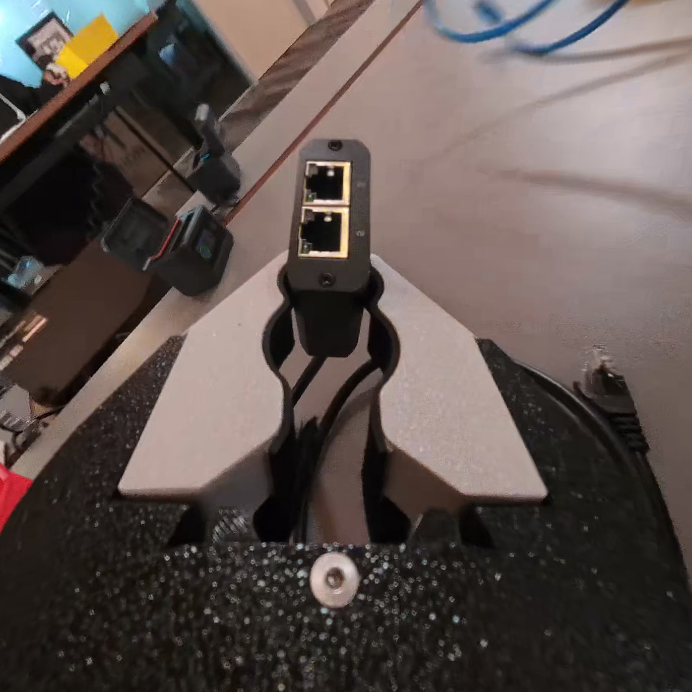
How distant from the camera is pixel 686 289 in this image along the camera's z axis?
16.5 cm

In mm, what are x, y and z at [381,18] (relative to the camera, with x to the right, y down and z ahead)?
(53, -504, 566)

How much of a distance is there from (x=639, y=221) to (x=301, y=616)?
218 millimetres

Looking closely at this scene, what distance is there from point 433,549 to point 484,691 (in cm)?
1.4

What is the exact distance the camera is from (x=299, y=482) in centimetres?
21.2

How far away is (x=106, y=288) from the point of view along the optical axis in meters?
0.482

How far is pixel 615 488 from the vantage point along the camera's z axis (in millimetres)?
69

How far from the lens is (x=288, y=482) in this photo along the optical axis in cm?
21.2

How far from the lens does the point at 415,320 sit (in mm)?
101

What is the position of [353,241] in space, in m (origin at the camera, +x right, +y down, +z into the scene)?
(0.002, -0.030, 0.110)

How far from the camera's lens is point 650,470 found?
5.22 inches

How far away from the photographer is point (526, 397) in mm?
83

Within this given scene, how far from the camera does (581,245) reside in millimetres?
199

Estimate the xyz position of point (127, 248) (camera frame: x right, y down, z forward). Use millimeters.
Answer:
(-202, -93, 358)

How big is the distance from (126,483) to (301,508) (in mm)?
149

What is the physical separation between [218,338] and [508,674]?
74mm

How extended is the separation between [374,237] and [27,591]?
0.267 meters

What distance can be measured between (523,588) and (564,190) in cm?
22.7
